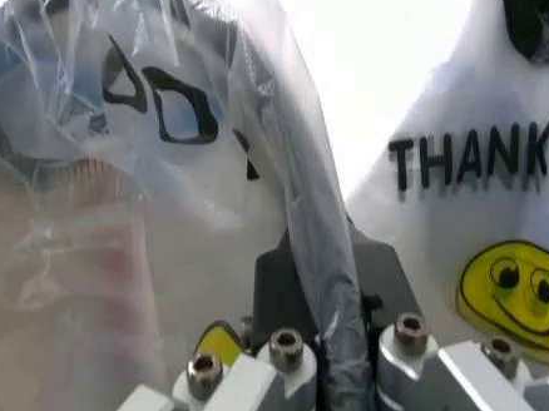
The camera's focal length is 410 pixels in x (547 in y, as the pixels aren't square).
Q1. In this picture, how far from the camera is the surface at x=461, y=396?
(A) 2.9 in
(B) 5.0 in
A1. (A)

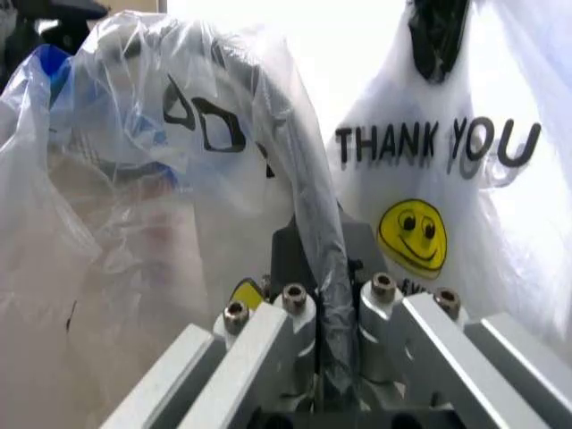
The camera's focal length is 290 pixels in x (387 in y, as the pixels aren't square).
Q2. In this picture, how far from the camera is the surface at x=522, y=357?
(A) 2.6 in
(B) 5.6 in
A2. (A)

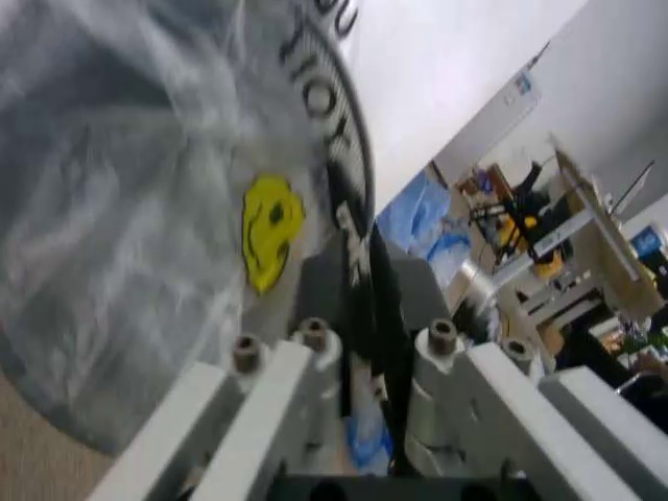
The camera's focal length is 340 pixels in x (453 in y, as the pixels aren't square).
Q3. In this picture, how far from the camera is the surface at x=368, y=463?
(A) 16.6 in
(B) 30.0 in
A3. (B)

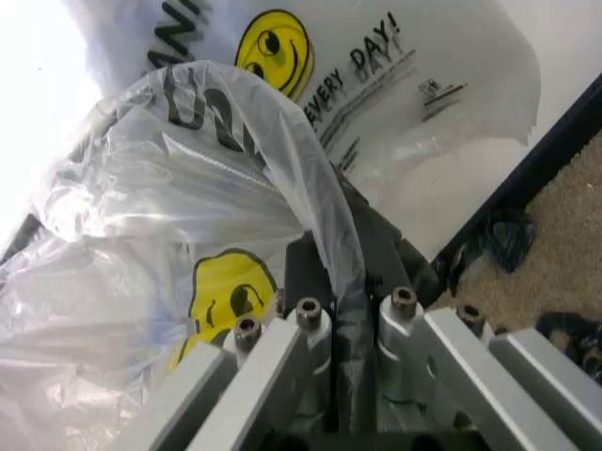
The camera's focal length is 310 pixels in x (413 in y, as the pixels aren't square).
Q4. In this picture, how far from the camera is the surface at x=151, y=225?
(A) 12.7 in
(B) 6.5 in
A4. (B)

